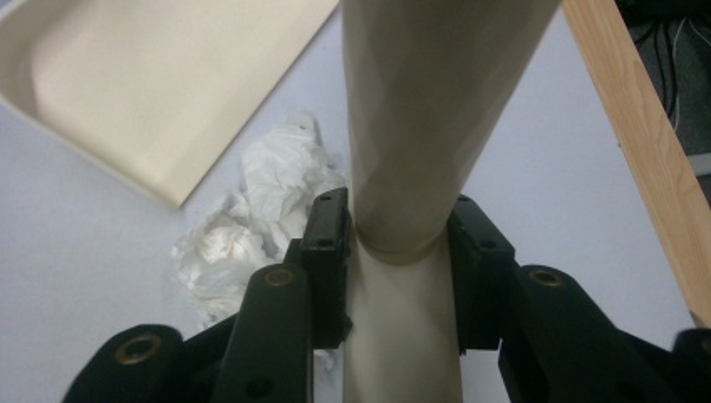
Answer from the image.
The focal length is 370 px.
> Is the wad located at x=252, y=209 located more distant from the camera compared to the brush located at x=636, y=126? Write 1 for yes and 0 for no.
0
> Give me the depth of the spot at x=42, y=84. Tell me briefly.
Somewhere near 18.6 centimetres.
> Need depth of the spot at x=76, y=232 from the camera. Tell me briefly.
Estimated at 17.3 centimetres.
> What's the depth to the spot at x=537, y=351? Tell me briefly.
Maybe 5.6 centimetres.
